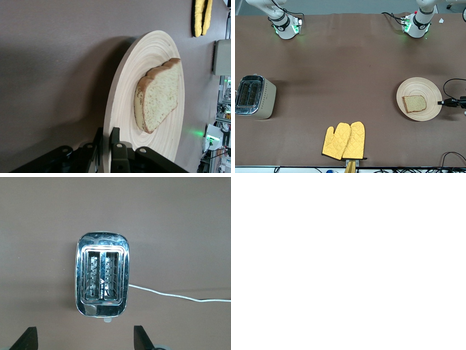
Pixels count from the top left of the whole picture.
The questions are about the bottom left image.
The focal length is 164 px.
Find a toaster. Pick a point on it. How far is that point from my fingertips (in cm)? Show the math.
Where the fingertips would meet: pixel (85, 329), depth ~ 16.4 cm
Toaster: pixel (103, 274), depth ~ 47.7 cm
Ahead = object depth - fingertip depth = 47.7 - 16.4 = 31.3 cm
Right of the fingertips ~ 3.0 cm
Down from the fingertips ~ -4.5 cm
Total distance = sqrt(ahead**2 + right**2 + down**2) = sqrt(31.3**2 + 3.0**2 + (-4.5)**2) = 31.8 cm
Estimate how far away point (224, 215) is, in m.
0.636
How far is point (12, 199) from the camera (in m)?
0.619
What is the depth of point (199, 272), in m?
0.646
